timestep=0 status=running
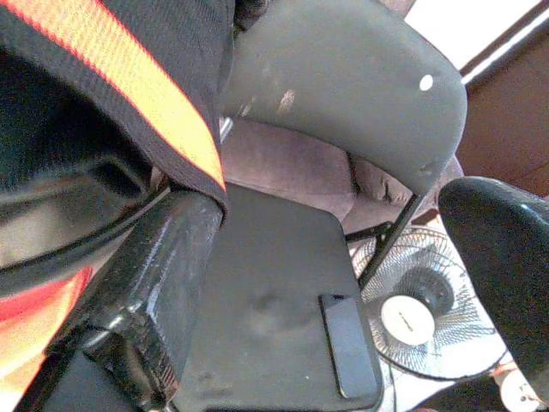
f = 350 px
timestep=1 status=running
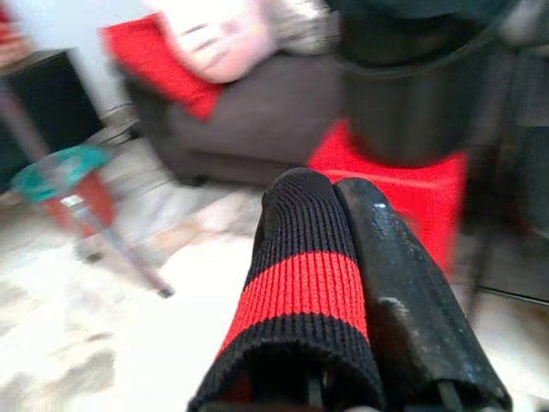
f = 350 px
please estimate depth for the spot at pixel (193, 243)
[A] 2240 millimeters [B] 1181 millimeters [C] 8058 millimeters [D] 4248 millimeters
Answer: B
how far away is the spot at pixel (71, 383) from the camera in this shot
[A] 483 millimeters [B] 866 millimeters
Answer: B
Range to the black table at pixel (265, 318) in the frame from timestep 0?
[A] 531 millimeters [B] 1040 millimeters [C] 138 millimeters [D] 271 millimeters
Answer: A
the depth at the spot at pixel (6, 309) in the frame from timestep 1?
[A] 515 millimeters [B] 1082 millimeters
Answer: B
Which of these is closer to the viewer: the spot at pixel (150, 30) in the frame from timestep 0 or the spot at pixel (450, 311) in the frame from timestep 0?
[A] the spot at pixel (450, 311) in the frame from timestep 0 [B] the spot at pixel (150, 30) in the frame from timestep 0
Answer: B
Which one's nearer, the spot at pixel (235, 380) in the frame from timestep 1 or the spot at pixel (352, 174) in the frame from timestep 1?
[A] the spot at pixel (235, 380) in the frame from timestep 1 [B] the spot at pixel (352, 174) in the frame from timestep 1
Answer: A
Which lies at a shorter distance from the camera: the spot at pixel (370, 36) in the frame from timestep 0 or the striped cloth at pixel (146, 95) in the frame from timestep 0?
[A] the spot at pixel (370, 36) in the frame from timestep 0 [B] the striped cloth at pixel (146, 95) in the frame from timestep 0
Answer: B
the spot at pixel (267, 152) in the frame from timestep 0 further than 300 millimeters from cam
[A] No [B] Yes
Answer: B
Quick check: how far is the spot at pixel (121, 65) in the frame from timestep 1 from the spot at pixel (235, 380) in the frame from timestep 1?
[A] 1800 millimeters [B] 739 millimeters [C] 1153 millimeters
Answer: C
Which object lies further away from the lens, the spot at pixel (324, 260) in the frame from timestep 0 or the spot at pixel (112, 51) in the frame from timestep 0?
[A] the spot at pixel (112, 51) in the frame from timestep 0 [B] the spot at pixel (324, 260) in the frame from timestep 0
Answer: B
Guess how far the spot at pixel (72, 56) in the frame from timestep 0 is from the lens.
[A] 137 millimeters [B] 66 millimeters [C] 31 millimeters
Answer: B
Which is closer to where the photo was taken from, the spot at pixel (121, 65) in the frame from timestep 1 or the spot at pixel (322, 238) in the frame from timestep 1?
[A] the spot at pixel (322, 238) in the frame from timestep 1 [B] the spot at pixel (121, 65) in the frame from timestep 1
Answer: A
